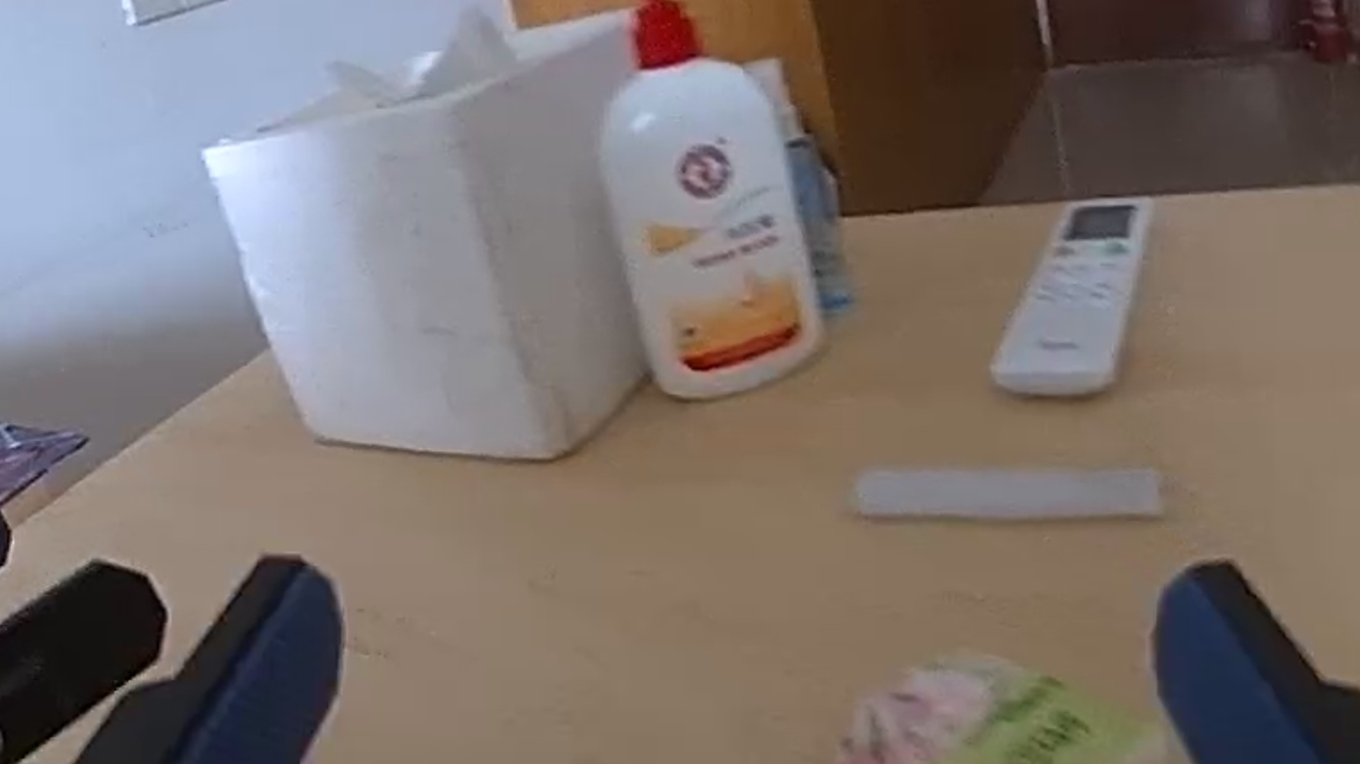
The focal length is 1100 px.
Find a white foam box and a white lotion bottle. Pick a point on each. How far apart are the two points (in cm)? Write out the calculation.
White foam box: pixel (431, 265), depth ≈ 43.9 cm
White lotion bottle: pixel (698, 168), depth ≈ 45.0 cm
Gap across the image ≈ 11.7 cm
Depth gap = 45.0 − 43.9 = 1.1 cm
Distance = √(gap across the image² + depth gap²) = √(11.7² + 1.1²) = 11.8 cm
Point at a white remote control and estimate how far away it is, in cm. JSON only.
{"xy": [1064, 336], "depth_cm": 43.0}
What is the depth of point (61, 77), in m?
1.14
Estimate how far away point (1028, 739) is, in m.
0.22
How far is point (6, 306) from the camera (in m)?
1.06
